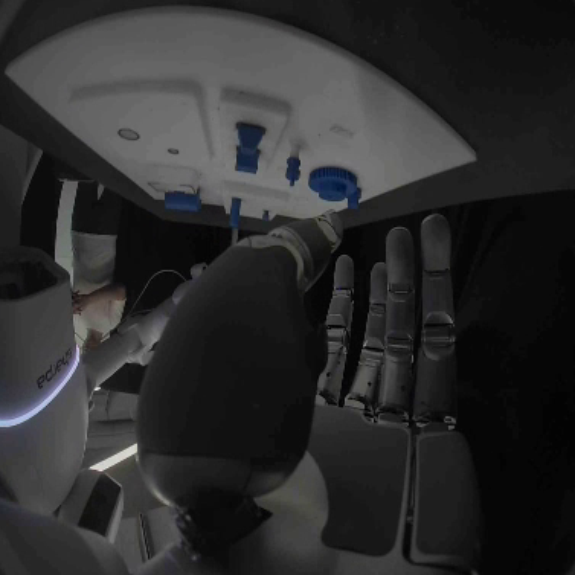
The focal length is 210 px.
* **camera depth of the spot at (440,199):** 23.5 centimeters
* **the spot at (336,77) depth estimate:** 10.0 centimeters
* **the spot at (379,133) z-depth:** 14.2 centimeters
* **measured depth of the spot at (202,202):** 40.8 centimeters
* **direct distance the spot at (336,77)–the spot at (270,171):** 15.5 centimeters
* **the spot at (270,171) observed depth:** 24.7 centimeters
